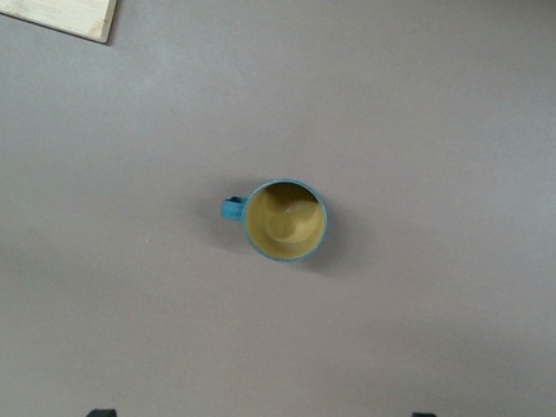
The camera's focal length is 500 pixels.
How far does the camera sit from point x=444, y=162?

22.1 inches.

How far does the camera sit from point x=539, y=245?

22.0 inches.

How far does the camera sit from point x=349, y=355?

23.1 inches.

How far does the camera sit from point x=394, y=129?

22.2 inches.

